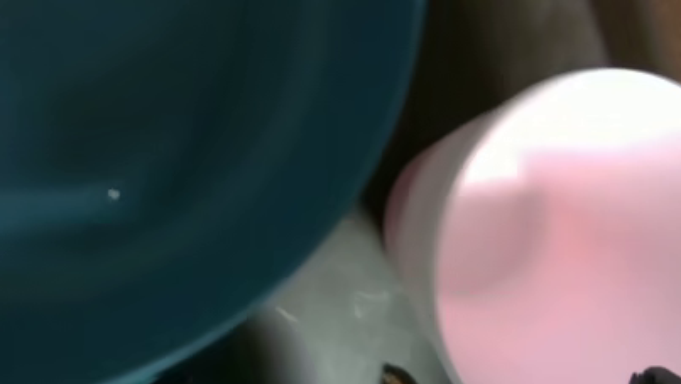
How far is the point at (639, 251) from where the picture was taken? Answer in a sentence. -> I'd say 0.126 m.
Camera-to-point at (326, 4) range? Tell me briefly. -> Somewhere near 0.145 m.
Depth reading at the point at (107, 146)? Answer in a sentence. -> It's about 0.164 m away.
